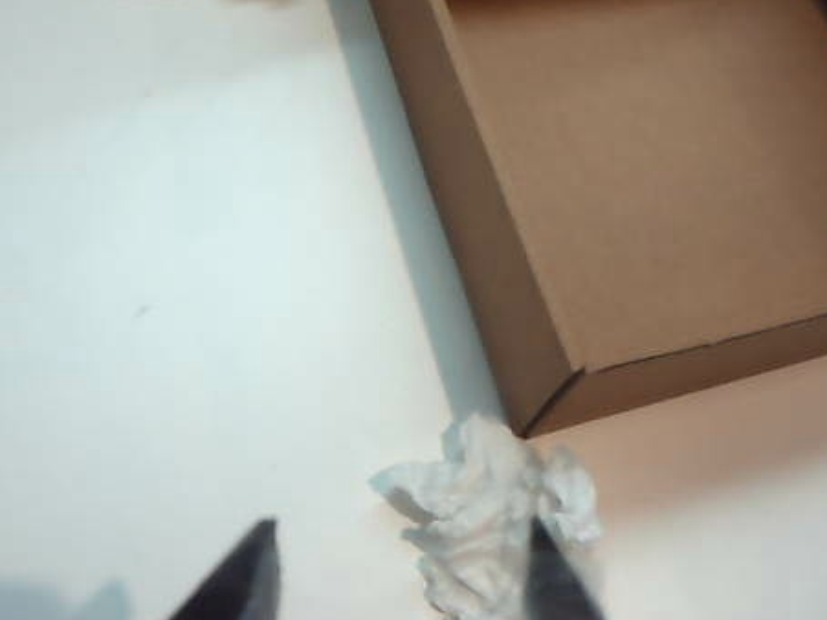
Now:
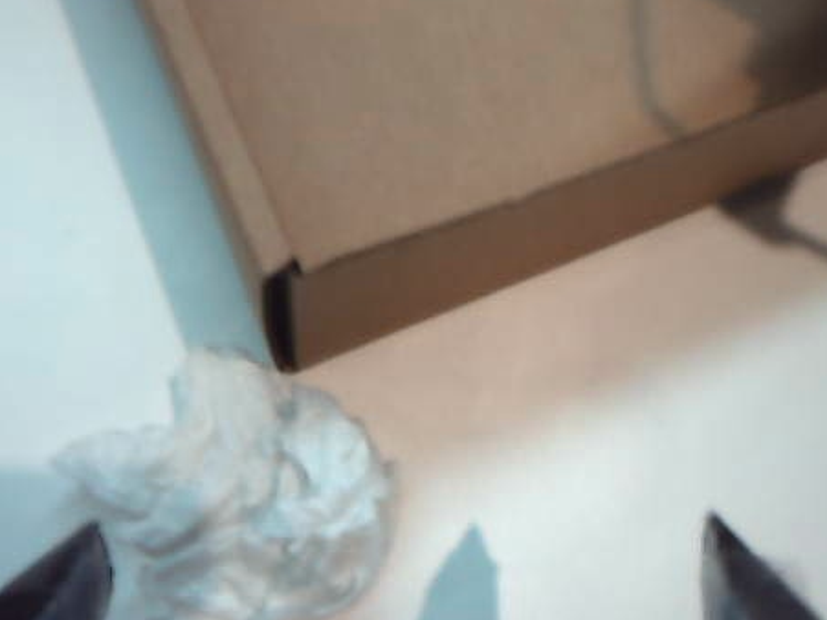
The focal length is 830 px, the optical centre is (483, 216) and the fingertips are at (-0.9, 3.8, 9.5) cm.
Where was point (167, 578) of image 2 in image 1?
[454, 562]
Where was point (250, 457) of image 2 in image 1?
[513, 488]
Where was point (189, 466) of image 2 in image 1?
[472, 490]
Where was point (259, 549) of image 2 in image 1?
[516, 550]
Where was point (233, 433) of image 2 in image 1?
[500, 472]
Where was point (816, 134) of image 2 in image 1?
out of view
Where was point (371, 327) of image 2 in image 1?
[582, 415]
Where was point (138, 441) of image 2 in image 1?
[434, 470]
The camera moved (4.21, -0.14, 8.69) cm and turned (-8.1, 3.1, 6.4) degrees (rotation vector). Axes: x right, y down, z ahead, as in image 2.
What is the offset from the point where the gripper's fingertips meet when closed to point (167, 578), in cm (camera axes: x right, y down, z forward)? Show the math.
In image 1: (454, 562)
Lens distortion: small
Corrected for the turn = (454, 562) rotated by (8.1, -3.1, -6.4) degrees = (442, 435)
Parallax in x = 442 − 167 = 275 px
Pixels from centre = 442 − 483 = -41 px
Depth = (focal length × move right − pixels from centre × move ahead) ÷ parallax = (830 × 4.21 − (-41) × 8.69) ÷ 275 = (3494.3 − (-356.29)) ÷ 275 = 3850.59 ÷ 275 = 14.0 cm
Right of the camera = (x − centre x) × depth ÷ focal length = (167 − 483) × 14.0 ÷ 830 = -5.3 cm
Down from the camera = (y − centre y) × depth ÷ focal length = (578 − 216) × 14.0 ÷ 830 = 6.1 cm
Offset = (right, down, depth) − fingertips = (-5.3, 6.1, 14.0) − (-0.9, 3.8, 9.5) = (-4.4, 2.3, 4.5) cm
Between the fingers? no
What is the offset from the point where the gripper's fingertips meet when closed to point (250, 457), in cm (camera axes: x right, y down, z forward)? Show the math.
In image 1: (513, 488)
Lens distortion: small
Corrected for the turn = (513, 488) rotated by (8.1, -3.1, -6.4) degrees = (490, 361)
Parallax in x = 490 − 250 = 240 px
Pixels from centre = 490 − 483 = 7 px
Depth = (focal length × move right − pixels from centre × move ahead) ÷ parallax = (830 × 4.21 − 7 × 8.69) ÷ 240 = (3494.3 − 60.83) ÷ 240 = 3433.47 ÷ 240 = 14.3 cm
Right of the camera = (x − centre x) × depth ÷ focal length = (250 − 483) × 14.3 ÷ 830 = -4.0 cm
Down from the camera = (y − centre y) × depth ÷ focal length = (457 − 216) × 14.3 ÷ 830 = 4.2 cm
Offset = (right, down, depth) − fingertips = (-4.0, 4.2, 14.3) − (-0.9, 3.8, 9.5) = (-3.1, 0.4, 4.8) cm
Between the fingers? no
